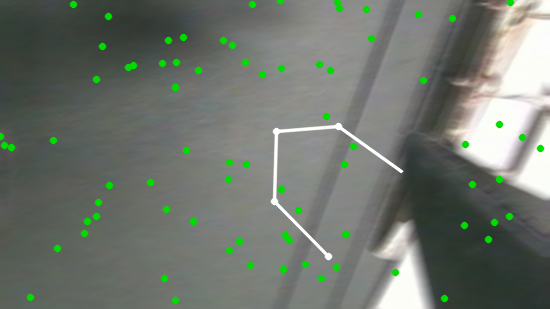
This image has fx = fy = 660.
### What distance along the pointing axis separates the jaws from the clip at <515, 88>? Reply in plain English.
Measured along the approach axis, the fingertips are short of the clip at <515, 88> by 3.8 cm.

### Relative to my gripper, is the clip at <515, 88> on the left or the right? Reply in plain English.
In this image, the clip at <515, 88> sits on the gripper's right.

